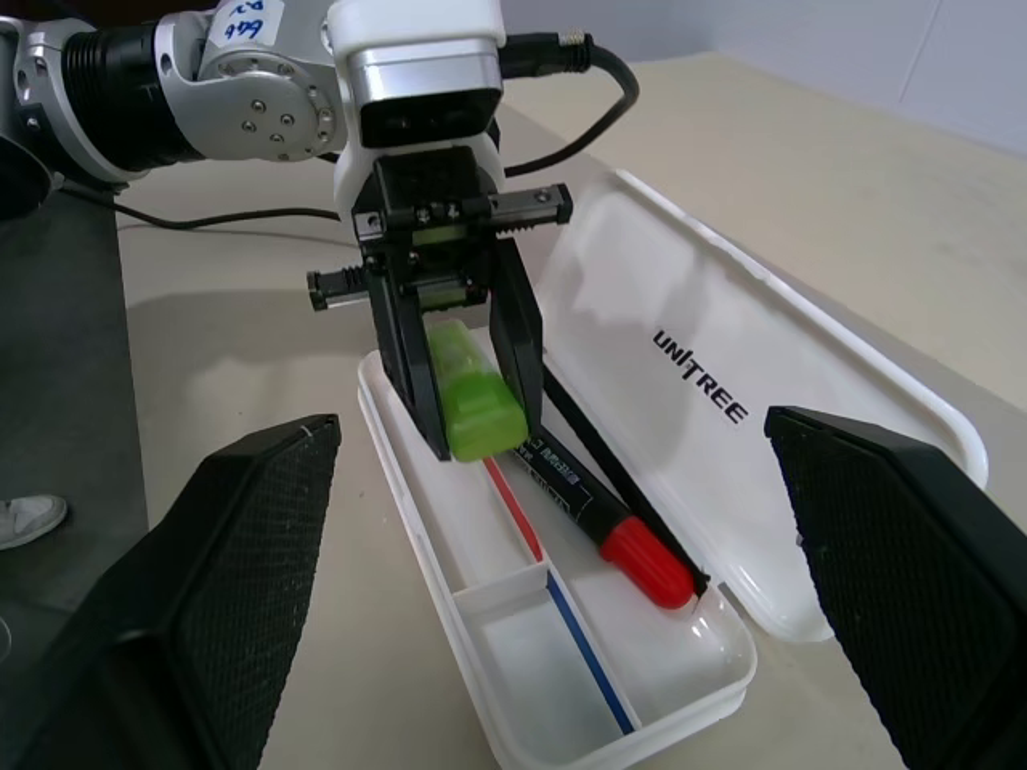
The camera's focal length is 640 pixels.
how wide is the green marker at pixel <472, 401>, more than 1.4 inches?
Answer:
no
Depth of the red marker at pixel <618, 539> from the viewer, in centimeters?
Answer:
Approximately 22.4 centimeters.
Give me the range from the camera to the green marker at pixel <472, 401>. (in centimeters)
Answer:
19.5 centimeters or so.
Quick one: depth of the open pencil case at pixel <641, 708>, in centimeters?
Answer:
The open pencil case at pixel <641, 708> sits about 19.7 centimeters away.
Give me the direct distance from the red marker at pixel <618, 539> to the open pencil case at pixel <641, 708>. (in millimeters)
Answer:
I'd say 54 millimeters.
